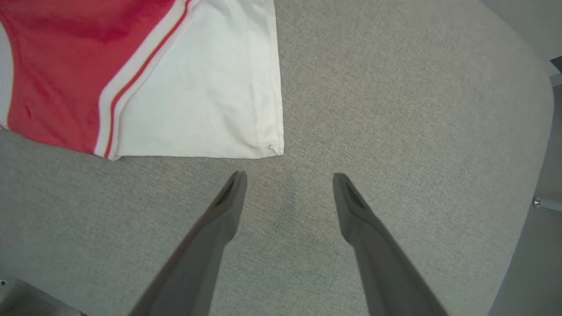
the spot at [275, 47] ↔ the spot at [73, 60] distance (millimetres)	149
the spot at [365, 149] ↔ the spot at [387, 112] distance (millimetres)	41
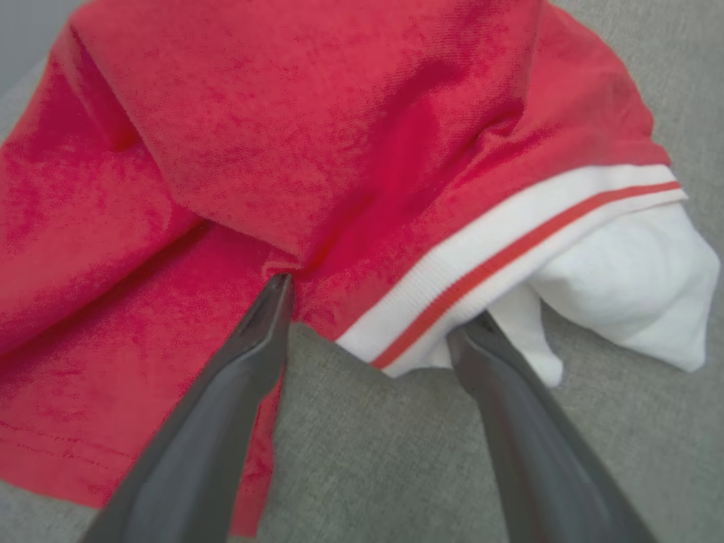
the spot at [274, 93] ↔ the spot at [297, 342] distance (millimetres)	79
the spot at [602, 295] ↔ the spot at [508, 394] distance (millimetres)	53
